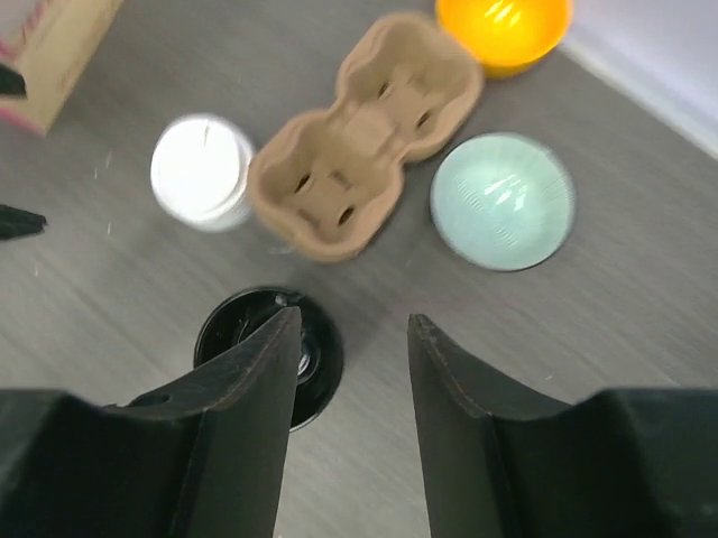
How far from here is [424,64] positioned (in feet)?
1.24

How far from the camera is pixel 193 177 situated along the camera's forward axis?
36.3 cm

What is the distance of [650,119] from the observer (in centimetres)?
41.8

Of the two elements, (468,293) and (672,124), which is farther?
(672,124)

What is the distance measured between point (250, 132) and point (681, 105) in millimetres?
419

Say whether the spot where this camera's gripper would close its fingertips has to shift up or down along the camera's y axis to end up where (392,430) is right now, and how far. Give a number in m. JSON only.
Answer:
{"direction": "down", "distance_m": 0.118}

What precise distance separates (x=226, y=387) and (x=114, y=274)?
365mm

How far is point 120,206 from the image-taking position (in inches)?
15.77

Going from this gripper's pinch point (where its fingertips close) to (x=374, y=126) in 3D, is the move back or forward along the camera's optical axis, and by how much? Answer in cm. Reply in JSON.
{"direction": "forward", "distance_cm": 19.6}

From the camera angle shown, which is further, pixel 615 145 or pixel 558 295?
pixel 615 145

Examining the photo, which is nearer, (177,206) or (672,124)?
(177,206)

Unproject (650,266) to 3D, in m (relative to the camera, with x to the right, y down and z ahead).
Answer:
(0.260, -0.002, 0.391)

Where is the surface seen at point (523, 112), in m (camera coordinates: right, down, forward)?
(0.155, -0.148, 0.415)

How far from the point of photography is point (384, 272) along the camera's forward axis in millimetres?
390

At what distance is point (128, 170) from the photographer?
0.41m

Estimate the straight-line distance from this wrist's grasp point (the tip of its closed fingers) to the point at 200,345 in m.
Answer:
0.15

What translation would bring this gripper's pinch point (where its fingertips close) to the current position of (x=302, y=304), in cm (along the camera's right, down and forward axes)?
(-3.3, 0.4, 12.5)

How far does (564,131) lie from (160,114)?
15.14 inches

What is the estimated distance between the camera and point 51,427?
0.04m

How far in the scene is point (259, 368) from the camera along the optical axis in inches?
3.67

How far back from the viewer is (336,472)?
1.186ft

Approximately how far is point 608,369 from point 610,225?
0.13 metres

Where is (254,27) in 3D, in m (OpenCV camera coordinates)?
(-0.106, -0.239, 0.432)

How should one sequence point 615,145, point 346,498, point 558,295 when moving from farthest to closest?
point 615,145, point 558,295, point 346,498

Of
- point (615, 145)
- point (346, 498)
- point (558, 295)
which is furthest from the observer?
point (615, 145)

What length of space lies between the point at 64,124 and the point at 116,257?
0.470 ft

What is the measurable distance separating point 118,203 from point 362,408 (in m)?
0.29
